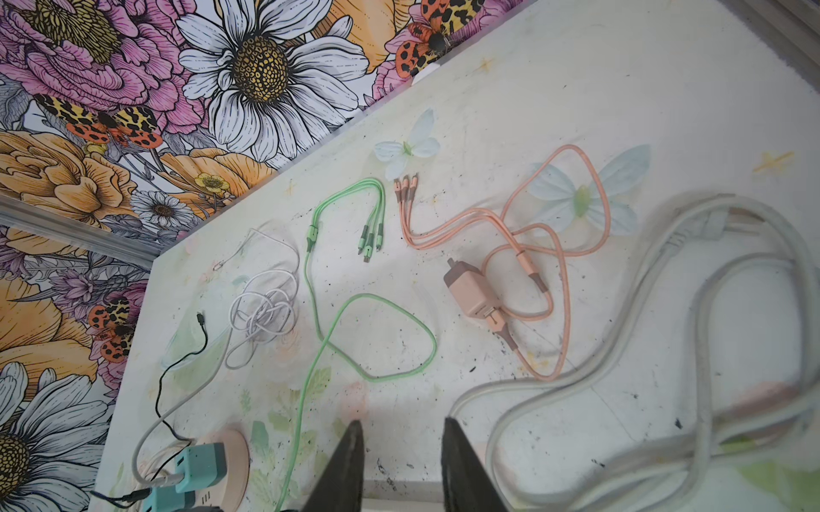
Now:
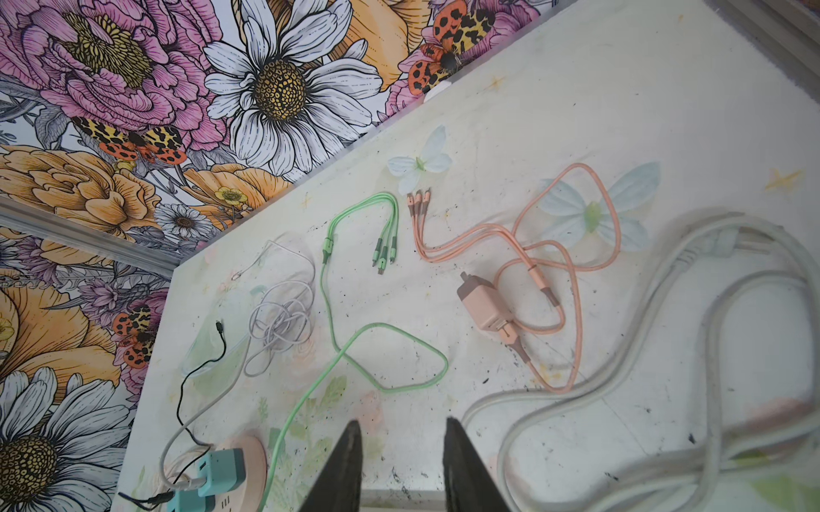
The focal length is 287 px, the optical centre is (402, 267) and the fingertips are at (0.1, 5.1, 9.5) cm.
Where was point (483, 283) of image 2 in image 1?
[470, 269]
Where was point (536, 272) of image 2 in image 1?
[524, 257]
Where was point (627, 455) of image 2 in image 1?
[614, 441]
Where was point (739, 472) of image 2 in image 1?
[726, 458]
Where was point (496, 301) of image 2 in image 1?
[483, 288]
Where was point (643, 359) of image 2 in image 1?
[632, 345]
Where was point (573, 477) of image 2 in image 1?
[559, 464]
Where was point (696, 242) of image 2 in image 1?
[686, 225]
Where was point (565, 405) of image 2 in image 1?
[554, 394]
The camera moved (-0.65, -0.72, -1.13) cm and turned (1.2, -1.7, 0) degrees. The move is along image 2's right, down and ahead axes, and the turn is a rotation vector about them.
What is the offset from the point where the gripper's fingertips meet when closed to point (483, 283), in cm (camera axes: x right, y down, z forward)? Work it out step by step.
In image 1: (470, 269)
Lens distortion: small
With the camera's turn undone = (470, 269) rotated by (-1.2, 1.7, 0) degrees = (479, 275)
Shift in y = 275 - 283 = -8 px, too small to triangulate
Depth by eye ≈ 28.1 cm
Right of the camera = (x - centre x) × depth / focal length = (483 - 402) × 28.1 / 287 = 7.9 cm
Down from the camera = (y - centre y) × depth / focal length = (283 - 267) × 28.1 / 287 = 1.6 cm
From the fingertips = (right, down, depth) - fingertips = (7.9, 1.6, 28.1) - (0.1, 5.1, 9.5) = (7.8, -3.5, 18.6) cm
Between the fingers? no
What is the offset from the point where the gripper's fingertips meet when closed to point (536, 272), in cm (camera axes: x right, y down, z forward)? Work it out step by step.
In image 1: (524, 257)
Lens distortion: small
With the camera's turn undone = (524, 257) rotated by (-1.2, 1.7, 0) degrees = (534, 263)
Shift in y = 263 - 272 = -9 px, too small to triangulate
Depth by eye ≈ 27.6 cm
Right of the camera = (x - centre x) × depth / focal length = (536 - 402) × 27.6 / 287 = 12.9 cm
Down from the camera = (y - centre y) × depth / focal length = (272 - 267) × 27.6 / 287 = 0.5 cm
From the fingertips = (right, down, depth) - fingertips = (12.9, 0.5, 27.6) - (0.1, 5.1, 9.5) = (12.8, -4.6, 18.1) cm
Between the fingers? no
